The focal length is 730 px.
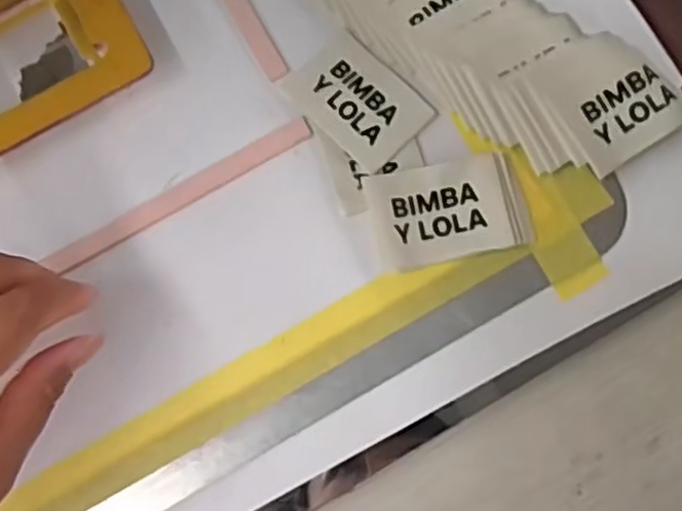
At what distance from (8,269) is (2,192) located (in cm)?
8.2

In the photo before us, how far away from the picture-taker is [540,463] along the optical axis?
1.047 ft

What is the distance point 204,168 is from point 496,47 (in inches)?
5.50

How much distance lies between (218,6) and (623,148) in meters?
0.193

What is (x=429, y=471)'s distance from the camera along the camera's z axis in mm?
321

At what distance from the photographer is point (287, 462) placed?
0.312m

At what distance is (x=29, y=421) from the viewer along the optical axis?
0.835 ft

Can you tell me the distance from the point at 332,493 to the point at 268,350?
66mm

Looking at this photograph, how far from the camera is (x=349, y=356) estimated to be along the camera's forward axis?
12.10 inches

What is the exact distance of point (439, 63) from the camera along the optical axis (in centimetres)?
32.1

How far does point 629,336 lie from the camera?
323 mm

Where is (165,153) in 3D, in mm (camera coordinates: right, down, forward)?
(-78, -46, 324)

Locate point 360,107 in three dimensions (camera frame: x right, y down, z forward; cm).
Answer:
(0.8, -6.6, 32.3)

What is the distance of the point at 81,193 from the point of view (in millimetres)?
320

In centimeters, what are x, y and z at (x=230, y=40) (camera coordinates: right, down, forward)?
(-5.1, -9.9, 33.3)

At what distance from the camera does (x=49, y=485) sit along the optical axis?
0.999ft

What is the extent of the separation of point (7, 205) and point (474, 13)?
0.736 feet

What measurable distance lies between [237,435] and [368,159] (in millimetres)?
131
